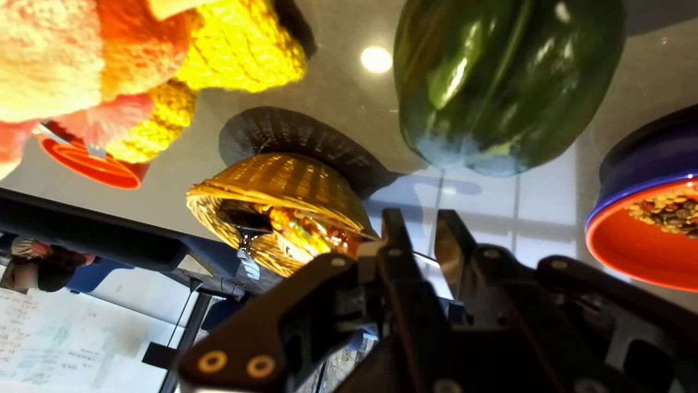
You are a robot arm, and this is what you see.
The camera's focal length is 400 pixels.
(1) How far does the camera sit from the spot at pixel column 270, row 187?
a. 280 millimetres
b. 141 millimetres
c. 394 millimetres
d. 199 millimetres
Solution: a.
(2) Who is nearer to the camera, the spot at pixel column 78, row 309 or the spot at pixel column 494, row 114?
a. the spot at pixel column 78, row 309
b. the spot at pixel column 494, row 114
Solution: b.
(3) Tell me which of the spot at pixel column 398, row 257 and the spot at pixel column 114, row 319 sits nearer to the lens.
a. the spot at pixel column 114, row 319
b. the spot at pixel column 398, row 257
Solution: b.
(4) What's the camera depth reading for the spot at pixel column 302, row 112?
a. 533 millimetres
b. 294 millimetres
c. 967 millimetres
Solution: b.
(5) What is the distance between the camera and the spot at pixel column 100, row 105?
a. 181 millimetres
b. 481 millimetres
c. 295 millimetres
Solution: a.
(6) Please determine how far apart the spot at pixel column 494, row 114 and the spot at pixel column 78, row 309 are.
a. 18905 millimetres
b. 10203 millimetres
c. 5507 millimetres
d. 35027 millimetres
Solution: c.
